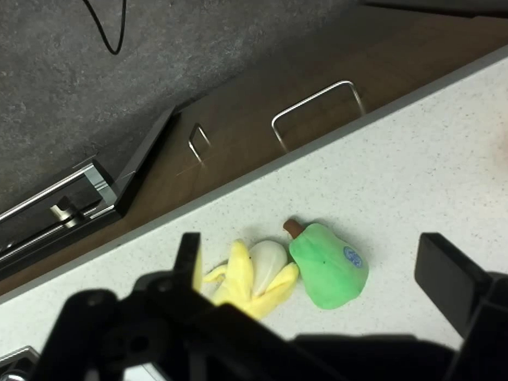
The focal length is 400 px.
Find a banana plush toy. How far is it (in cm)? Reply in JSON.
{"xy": [239, 272], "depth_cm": 39.0}
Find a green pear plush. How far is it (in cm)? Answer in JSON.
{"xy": [327, 269], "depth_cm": 38.3}
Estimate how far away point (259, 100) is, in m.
0.742
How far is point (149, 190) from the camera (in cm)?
63.7
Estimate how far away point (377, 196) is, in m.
0.401
